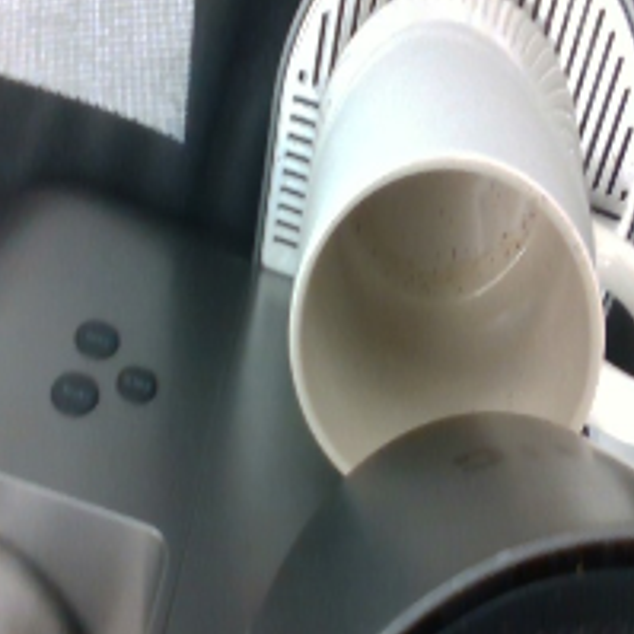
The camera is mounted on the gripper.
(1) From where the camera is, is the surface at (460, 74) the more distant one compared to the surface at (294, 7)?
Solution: no
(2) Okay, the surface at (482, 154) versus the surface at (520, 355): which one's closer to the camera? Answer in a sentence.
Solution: Of the surface at (520, 355) and the surface at (482, 154), the one nearer the lens is the surface at (482, 154).
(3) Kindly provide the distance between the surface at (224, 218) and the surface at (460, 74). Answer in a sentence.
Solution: Taking depth into account, the surface at (224, 218) and the surface at (460, 74) are 14.1cm apart.
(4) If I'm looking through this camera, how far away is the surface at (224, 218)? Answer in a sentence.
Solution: In camera coordinates, the surface at (224, 218) has a depth of 36.0cm.
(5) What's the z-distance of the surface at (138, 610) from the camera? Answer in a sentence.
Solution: The surface at (138, 610) lies at roughly 27.1cm from the camera.
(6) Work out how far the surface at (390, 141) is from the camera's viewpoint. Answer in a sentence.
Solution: The distance from the camera to the surface at (390, 141) is 23.1cm.
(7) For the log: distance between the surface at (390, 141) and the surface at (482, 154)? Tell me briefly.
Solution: Straight-line distance, the surface at (390, 141) to the surface at (482, 154): 2.8cm.
